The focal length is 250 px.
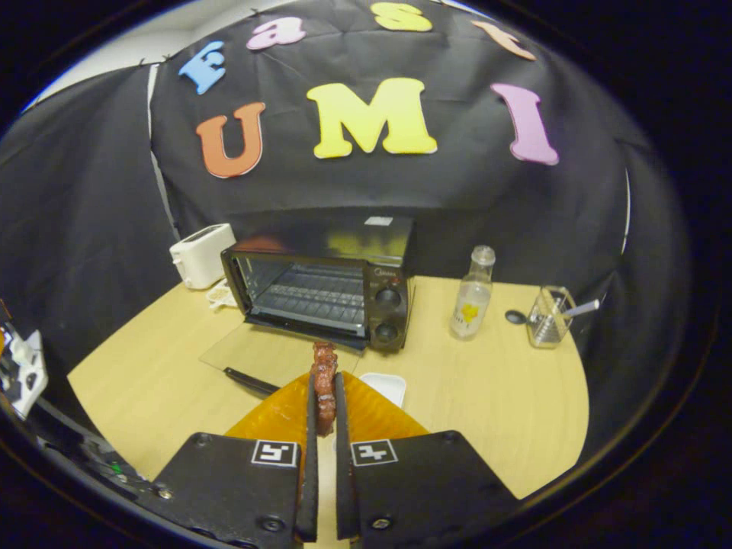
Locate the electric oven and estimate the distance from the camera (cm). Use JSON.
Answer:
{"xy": [319, 286], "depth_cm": 60.1}

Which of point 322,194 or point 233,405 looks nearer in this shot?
point 233,405

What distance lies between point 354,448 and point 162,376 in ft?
1.790

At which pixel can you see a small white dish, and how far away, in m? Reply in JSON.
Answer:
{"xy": [384, 385], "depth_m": 0.332}

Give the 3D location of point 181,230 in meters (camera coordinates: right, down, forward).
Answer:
(-0.869, -0.250, 0.909)

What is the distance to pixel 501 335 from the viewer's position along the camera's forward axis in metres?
0.449

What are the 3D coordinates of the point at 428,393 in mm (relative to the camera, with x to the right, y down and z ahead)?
(109, 214, 344)

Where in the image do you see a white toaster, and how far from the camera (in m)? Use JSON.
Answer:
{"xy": [201, 254], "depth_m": 0.651}

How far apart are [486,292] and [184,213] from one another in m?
1.171

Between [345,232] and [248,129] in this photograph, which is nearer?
[345,232]

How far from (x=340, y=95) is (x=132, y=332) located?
3.412 feet

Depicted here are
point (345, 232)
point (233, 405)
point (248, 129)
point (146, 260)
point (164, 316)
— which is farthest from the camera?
point (146, 260)

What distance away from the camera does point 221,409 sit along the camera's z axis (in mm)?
302

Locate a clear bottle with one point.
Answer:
(472, 293)

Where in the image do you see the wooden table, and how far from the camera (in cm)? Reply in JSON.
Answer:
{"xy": [487, 396], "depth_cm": 32.0}

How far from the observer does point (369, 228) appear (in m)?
0.480

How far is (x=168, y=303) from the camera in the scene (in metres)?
0.613

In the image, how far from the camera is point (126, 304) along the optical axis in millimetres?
696

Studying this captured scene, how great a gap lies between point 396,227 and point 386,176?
0.914 ft

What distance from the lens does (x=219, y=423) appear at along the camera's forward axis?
0.273 m

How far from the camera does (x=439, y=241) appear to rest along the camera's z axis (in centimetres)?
72.0

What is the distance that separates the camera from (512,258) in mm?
678

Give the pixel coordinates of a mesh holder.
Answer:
(548, 316)
